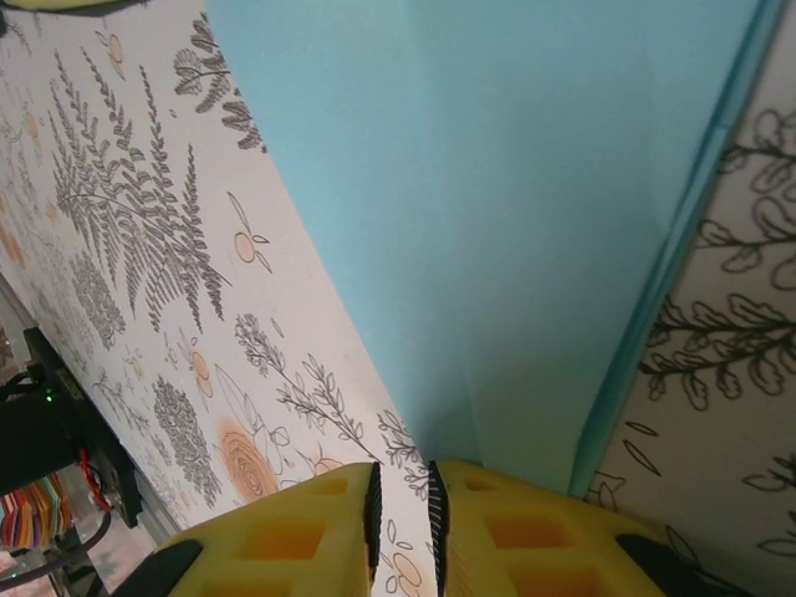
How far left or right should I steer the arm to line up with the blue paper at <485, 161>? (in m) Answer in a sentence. The side-to-side move that centers the gripper on the blue paper at <485, 161> is 0.010 meters right.
